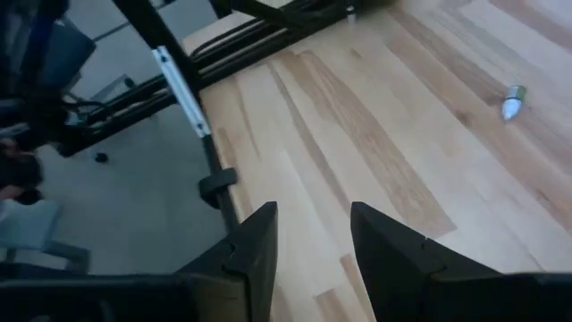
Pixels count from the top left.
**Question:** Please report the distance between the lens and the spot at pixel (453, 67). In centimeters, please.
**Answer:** ~42.3 cm

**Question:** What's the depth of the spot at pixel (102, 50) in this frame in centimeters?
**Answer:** ~232.9 cm

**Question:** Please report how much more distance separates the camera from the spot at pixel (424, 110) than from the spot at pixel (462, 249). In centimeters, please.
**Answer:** ~9.2 cm

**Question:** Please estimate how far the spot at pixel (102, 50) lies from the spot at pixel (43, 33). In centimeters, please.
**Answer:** ~235.5 cm

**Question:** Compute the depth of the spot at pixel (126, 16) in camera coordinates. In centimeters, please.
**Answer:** ~39.2 cm

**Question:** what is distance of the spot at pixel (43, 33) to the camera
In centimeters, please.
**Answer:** ~40.5 cm

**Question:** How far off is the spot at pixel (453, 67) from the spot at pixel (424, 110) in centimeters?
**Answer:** ~8.8 cm

